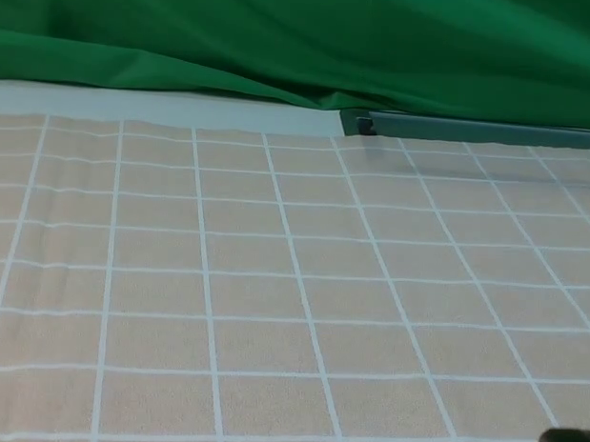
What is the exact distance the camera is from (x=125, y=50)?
0.606 m

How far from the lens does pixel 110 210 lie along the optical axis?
464 millimetres

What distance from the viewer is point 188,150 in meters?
0.541

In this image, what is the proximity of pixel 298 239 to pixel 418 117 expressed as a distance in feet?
0.703

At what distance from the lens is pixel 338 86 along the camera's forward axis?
639 mm

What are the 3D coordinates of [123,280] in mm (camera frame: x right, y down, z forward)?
(-82, 28, 407)

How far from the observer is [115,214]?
1.513 ft

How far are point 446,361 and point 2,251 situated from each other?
0.712 ft

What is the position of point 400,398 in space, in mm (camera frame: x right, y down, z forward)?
(45, 75, 361)

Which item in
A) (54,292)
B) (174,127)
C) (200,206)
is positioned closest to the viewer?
(54,292)

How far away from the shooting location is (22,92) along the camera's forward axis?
0.581 meters

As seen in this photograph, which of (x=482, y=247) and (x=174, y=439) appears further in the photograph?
(x=482, y=247)

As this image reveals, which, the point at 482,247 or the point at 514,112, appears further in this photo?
the point at 514,112

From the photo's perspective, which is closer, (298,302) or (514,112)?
(298,302)

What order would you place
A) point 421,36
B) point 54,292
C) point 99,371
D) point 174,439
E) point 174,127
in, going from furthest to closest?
point 421,36, point 174,127, point 54,292, point 99,371, point 174,439

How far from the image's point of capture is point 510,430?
354 mm

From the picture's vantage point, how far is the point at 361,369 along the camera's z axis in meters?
0.375

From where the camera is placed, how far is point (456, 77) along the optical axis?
25.39 inches

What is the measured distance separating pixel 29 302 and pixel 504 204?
29.6cm

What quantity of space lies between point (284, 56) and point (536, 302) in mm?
278

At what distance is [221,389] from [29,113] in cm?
28.4

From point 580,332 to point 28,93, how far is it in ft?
1.259

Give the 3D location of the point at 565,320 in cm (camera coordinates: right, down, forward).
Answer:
(13.5, 5.0, 43.1)
